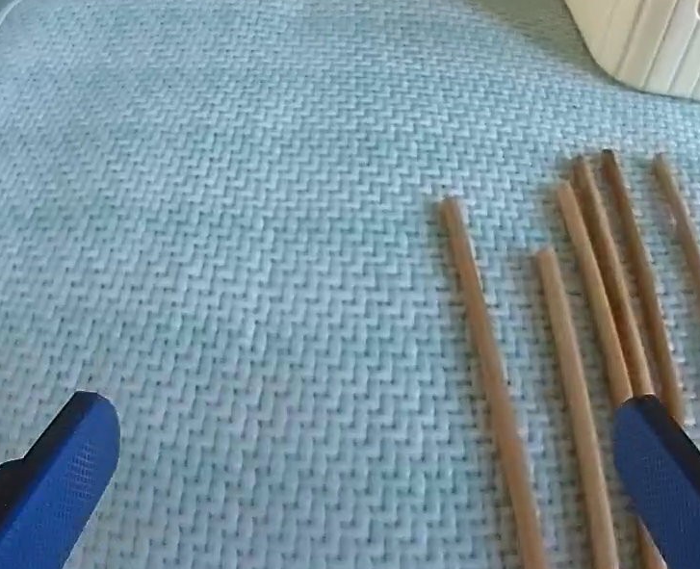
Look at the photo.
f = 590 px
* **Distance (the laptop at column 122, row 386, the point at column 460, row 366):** no laptop in view
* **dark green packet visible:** false
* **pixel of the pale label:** not in this picture
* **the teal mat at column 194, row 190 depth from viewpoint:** 21.7 cm
